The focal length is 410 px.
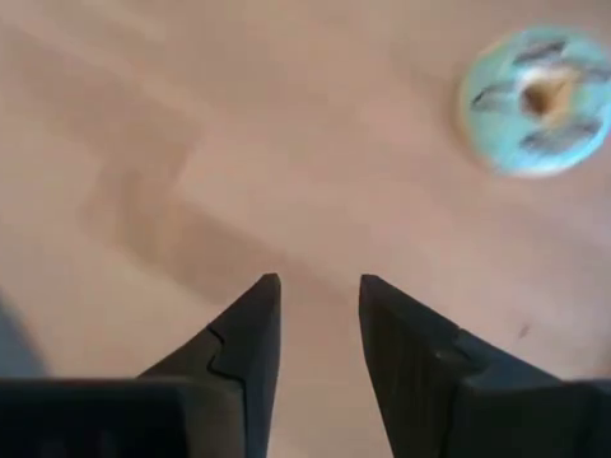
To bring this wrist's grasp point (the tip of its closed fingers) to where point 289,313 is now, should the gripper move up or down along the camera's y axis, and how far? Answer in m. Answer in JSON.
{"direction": "down", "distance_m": 0.032}

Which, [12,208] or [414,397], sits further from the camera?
[12,208]

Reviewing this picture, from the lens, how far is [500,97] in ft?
0.747

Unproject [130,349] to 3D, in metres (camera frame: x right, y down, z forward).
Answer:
(-0.106, 0.073, 0.245)

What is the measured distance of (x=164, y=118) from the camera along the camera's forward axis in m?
0.257

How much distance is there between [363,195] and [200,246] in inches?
4.06

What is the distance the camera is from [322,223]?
0.248m

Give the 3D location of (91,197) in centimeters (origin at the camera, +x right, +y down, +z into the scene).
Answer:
(-13.6, -2.0, 25.4)

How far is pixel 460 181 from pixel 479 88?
53 mm

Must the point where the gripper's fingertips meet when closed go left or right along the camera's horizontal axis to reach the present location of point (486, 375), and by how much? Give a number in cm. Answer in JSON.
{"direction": "right", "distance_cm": 1.9}

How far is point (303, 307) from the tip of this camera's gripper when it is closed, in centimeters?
13.7

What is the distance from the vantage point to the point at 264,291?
0.303 ft

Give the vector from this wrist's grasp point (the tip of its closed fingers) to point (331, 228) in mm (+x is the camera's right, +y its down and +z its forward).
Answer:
(10, -18, 138)

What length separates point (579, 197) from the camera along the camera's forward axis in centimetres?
24.4

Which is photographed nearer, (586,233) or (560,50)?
(560,50)

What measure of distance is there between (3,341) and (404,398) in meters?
0.270

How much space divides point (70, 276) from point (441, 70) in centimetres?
26.2

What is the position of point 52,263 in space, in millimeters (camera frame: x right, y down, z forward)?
(-159, 22, 251)

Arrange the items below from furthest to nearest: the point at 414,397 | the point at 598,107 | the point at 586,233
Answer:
the point at 586,233 → the point at 598,107 → the point at 414,397

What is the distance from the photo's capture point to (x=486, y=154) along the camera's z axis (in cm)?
23.8

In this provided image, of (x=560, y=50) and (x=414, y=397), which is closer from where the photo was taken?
(x=414, y=397)

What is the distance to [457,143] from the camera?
0.818 ft

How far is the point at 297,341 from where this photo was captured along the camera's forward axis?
0.795 ft

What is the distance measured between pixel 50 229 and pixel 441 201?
242 mm

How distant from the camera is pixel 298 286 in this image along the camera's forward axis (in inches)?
9.65

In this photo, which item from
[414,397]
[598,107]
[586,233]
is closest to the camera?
[414,397]

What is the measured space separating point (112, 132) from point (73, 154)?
2.9 centimetres
